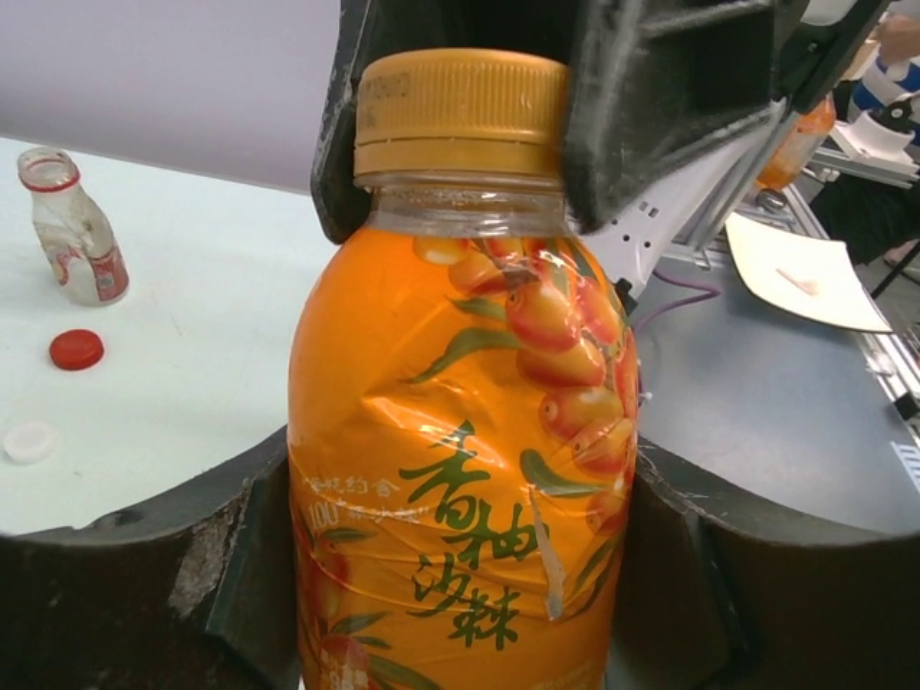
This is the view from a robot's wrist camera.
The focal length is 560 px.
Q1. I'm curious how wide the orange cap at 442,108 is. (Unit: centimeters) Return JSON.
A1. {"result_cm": 1.8}

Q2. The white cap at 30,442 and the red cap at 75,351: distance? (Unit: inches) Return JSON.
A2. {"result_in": 3.4}

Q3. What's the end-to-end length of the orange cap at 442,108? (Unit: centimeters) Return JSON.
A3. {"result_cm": 3.6}

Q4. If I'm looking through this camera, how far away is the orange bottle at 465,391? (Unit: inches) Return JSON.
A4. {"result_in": 3.4}

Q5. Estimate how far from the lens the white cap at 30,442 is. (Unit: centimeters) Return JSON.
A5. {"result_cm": 44.0}

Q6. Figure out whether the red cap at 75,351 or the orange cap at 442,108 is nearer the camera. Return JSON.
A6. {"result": "orange cap"}

